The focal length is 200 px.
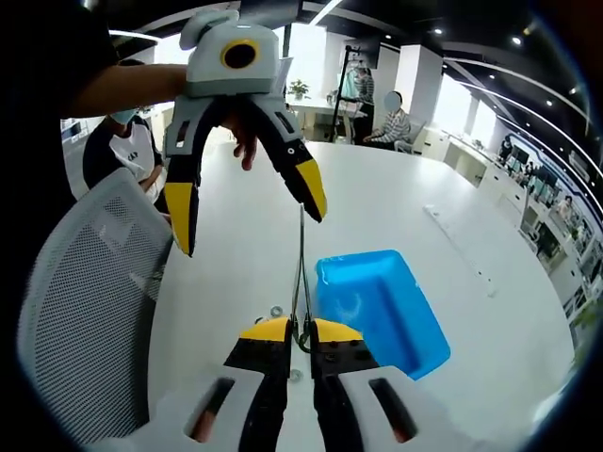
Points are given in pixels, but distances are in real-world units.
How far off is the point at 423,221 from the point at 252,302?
1.333 feet

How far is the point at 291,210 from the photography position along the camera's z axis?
38.5 cm

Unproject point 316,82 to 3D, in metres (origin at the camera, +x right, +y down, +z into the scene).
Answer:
(0.238, -2.770, 2.994)

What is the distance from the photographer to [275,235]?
0.33 metres

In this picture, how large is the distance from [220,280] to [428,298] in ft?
1.03

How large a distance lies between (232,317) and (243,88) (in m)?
0.24

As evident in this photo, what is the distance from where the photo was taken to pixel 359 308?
23.9 centimetres

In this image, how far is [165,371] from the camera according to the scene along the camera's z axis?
0.14 m

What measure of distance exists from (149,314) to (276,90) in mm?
328

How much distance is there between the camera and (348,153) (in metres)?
0.68

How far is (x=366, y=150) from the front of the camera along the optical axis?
0.76 m

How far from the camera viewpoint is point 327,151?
26.66 inches

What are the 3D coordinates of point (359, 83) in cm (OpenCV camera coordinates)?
(56.4, -147.5, 155.1)

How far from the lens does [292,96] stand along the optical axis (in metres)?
2.58

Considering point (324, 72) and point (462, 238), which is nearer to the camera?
point (462, 238)

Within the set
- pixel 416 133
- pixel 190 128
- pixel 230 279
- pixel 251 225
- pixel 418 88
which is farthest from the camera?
pixel 418 88

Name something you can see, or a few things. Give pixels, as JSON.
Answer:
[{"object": "mesh chair", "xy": [85, 282]}, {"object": "tweezers", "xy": [301, 273]}]

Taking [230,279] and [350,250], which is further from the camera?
[350,250]
